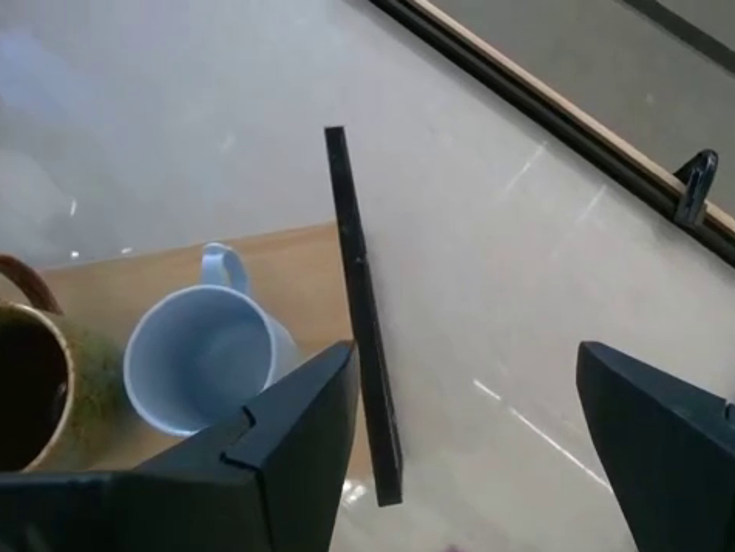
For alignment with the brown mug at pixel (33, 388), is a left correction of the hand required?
Yep.
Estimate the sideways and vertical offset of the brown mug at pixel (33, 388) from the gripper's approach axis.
29.5 cm to the left, 13.9 cm down.
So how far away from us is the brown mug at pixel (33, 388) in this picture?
35.0 cm.
